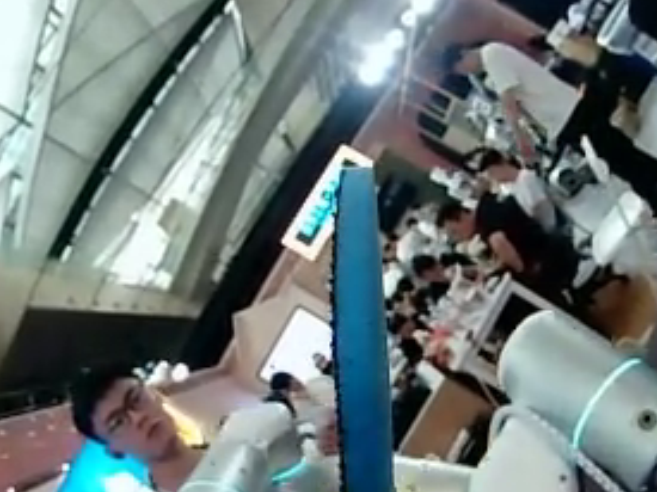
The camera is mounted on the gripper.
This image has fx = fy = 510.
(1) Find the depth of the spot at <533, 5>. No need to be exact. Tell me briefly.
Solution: 18 ft.
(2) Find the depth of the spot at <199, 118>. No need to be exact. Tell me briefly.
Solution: 21 ft.
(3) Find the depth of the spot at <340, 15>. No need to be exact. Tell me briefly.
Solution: 20 ft.
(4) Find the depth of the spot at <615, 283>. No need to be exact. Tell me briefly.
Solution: 9 ft.
